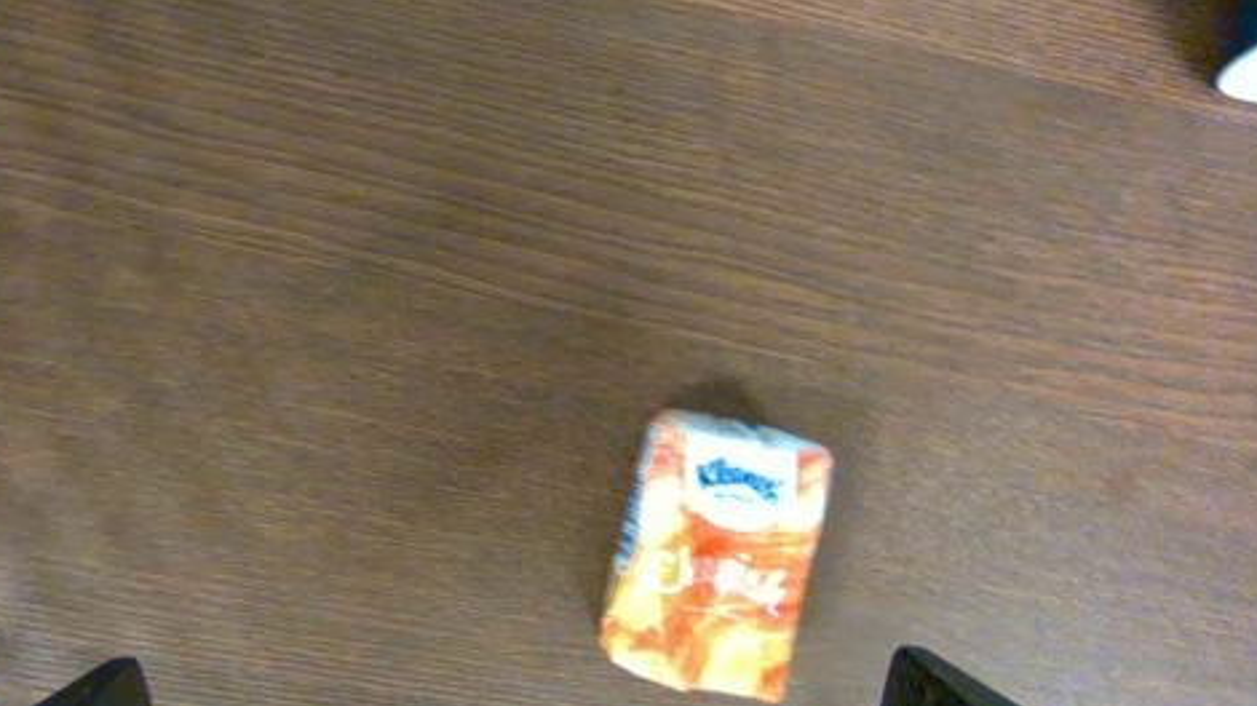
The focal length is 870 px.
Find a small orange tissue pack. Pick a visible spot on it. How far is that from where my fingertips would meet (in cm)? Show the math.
Where the fingertips would meet: at (515, 702), depth ~ 9.5 cm
Small orange tissue pack: at (731, 477), depth ~ 24.9 cm
Ahead = object depth - fingertip depth = 24.9 - 9.5 = 15.4 cm
Right of the fingertips ~ 6.0 cm
Down from the fingertips ~ -1.0 cm
Straight-line distance = sqrt(ahead**2 + right**2 + down**2) = sqrt(15.4**2 + 6.0**2 + (-1.0)**2) = 16.6 cm
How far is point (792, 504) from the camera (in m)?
0.248
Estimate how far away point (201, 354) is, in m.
0.265
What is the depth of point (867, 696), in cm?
27.9
